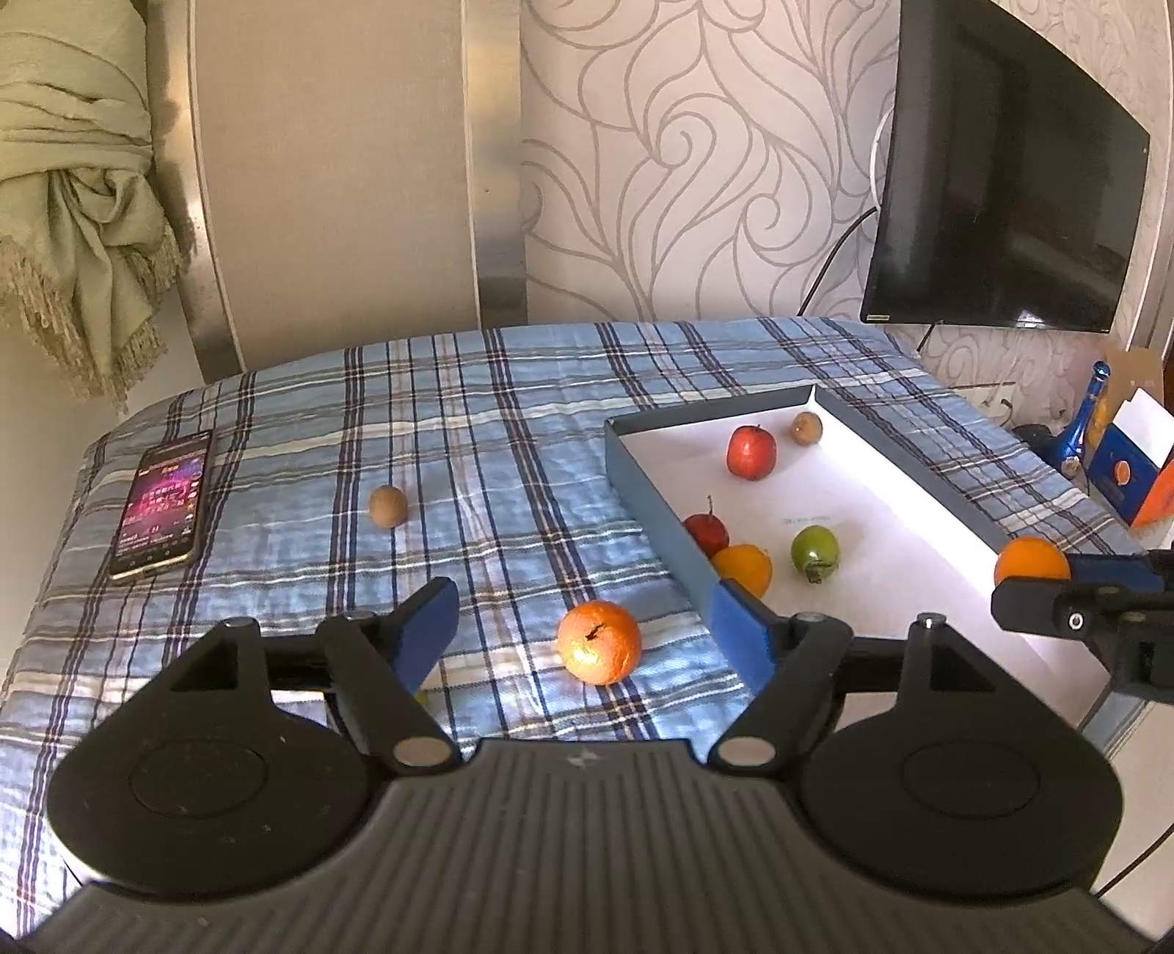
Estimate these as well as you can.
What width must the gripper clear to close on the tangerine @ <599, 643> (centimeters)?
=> approx. 3.7 cm
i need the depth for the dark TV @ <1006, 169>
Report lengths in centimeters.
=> approx. 55.3 cm
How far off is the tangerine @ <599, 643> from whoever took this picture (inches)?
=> approx. 8.8 in
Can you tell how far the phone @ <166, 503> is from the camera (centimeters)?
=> approx. 31.1 cm
